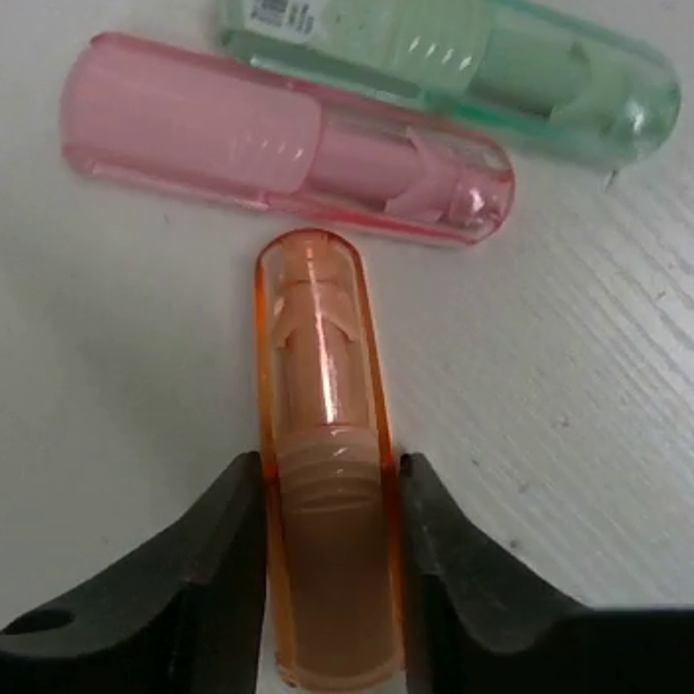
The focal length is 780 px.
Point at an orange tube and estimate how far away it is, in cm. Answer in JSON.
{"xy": [316, 367], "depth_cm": 13.9}
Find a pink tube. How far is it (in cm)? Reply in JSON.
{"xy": [282, 164], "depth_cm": 13.8}
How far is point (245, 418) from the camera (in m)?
0.152
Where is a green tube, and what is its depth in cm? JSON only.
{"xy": [458, 60], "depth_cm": 13.5}
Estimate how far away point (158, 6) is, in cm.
15.2
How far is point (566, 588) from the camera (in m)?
0.147
